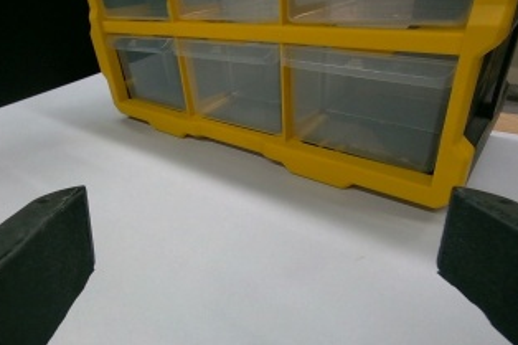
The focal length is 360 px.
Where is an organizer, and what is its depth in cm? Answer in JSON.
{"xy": [334, 71], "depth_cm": 24.3}
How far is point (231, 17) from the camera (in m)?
0.29
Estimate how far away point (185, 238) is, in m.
0.26
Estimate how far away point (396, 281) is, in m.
0.20
